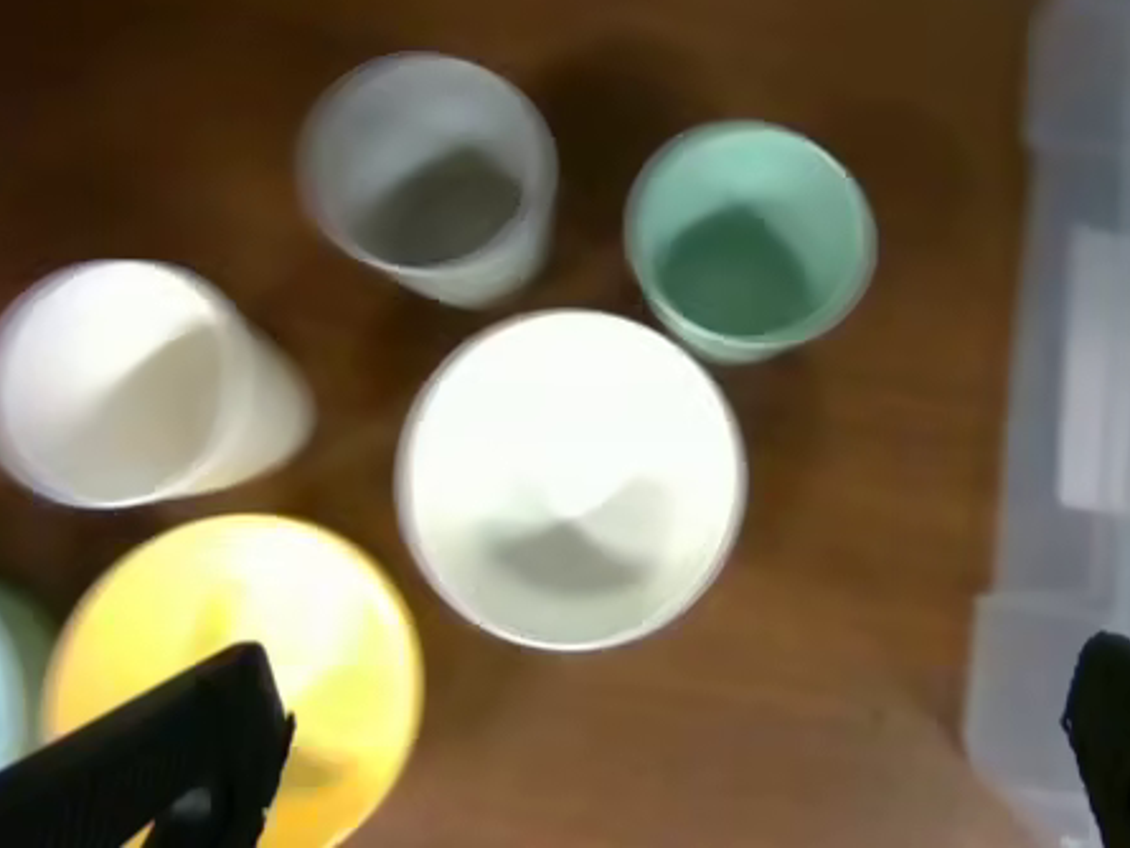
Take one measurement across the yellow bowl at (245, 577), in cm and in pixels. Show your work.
Real span ≈ 11.9 cm
Opposite edges: (97, 584), (407, 748)
Apparent span = √((407 - 97)² + (748 - 584)²) = 351 px
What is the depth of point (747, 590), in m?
0.338
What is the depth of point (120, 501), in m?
0.258
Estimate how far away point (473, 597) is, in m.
0.289
